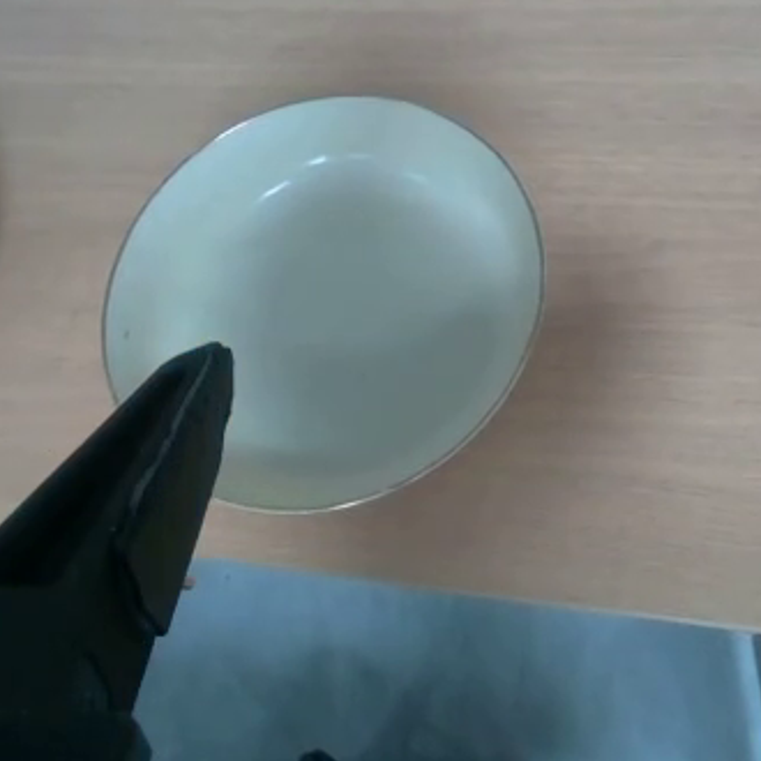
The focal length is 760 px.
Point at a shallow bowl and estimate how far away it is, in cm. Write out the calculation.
Location: (321, 303)
Edge pixels: (182, 161), (474, 434)
Apparent size = √((474 - 182)² + (434 - 161)²) = 400 px
Real size ≈ 12.4 cm
Distance = focal length · real size / apparent size = 760 · 12.4 / 400 = 23.6 cm
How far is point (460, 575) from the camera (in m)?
0.20
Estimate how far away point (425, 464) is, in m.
0.21
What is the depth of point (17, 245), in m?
0.26
